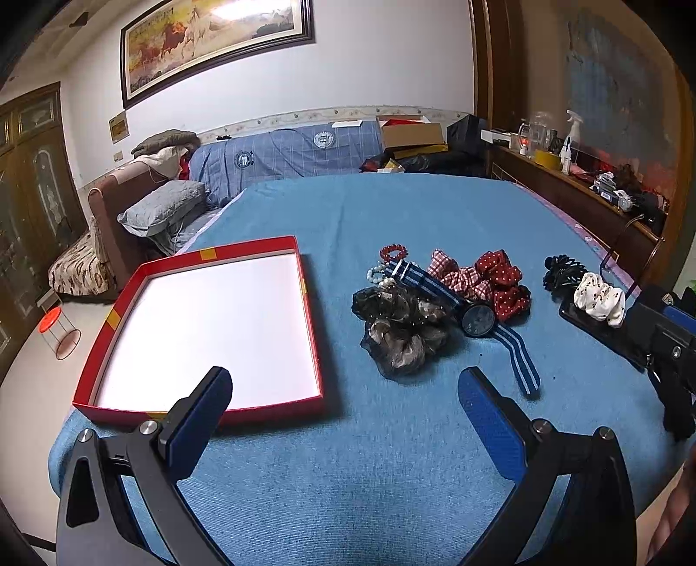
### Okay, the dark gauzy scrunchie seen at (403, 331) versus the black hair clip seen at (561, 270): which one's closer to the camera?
The dark gauzy scrunchie.

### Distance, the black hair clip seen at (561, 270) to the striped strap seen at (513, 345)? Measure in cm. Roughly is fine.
16cm.

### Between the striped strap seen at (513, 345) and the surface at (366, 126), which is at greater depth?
The surface at (366, 126).

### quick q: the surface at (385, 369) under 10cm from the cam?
No.

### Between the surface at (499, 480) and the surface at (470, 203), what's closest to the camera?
The surface at (499, 480).

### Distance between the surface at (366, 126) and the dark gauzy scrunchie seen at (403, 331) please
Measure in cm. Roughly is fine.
169cm.

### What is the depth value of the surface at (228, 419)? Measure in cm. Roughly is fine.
19cm.

